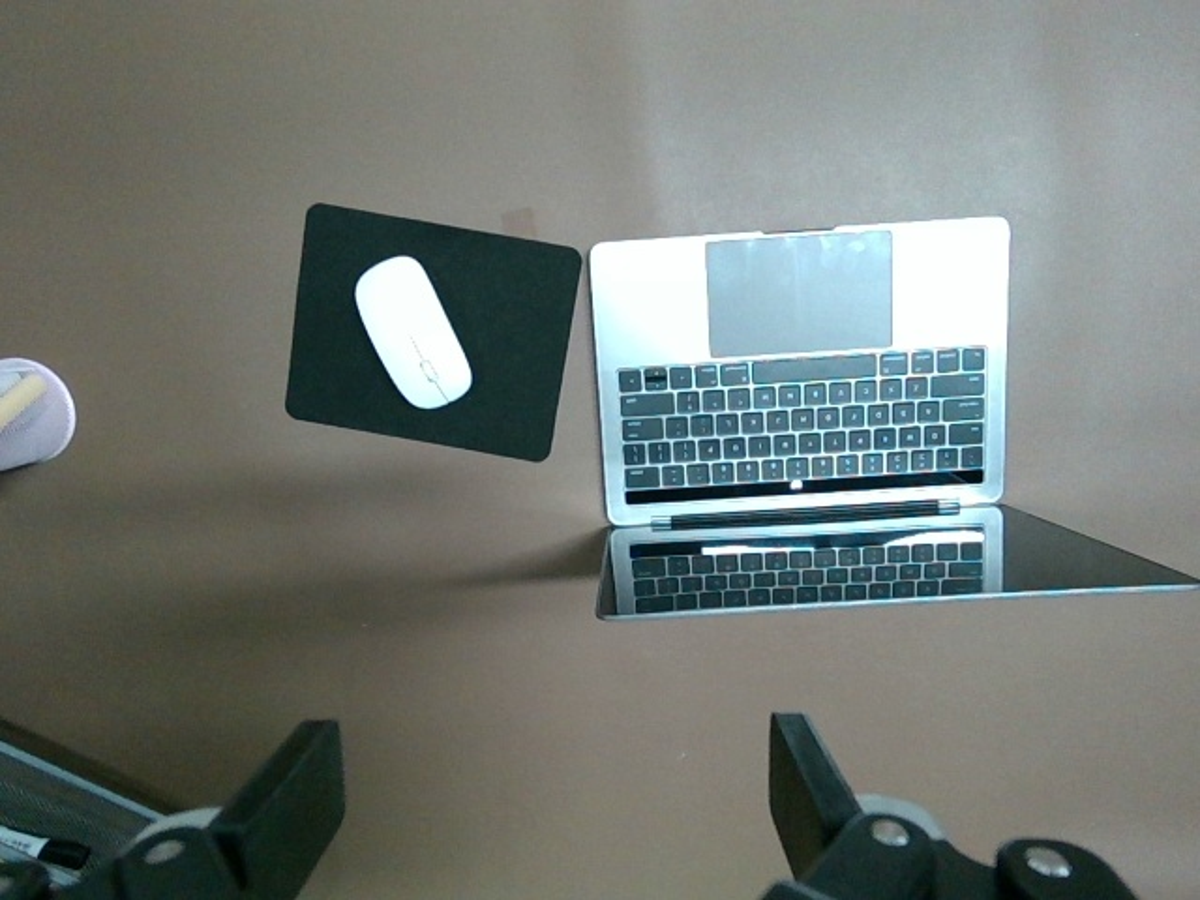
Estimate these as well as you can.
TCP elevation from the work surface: 15.7 inches
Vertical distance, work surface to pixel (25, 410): 1.4 inches
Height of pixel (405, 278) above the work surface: 0.6 inches
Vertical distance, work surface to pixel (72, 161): 0.0 inches
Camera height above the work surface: 21.7 inches
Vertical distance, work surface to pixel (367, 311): 0.8 inches
